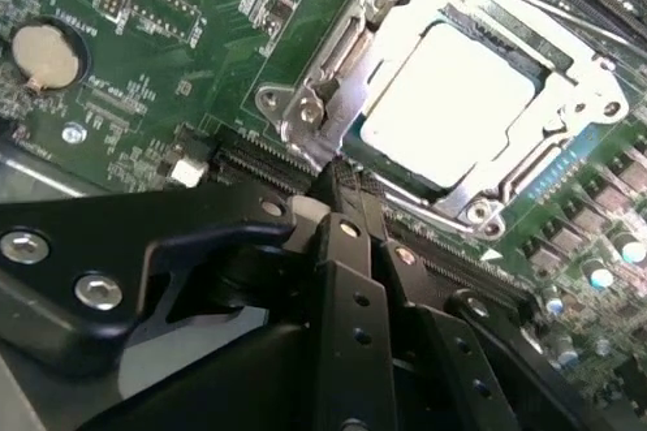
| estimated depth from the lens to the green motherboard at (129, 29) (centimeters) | 15.7 |
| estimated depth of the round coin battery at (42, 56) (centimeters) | 15.7 |
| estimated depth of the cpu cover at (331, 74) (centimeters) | 15.6 |
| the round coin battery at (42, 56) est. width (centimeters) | 2.2 |
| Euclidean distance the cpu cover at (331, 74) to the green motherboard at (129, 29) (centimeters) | 6.3 |
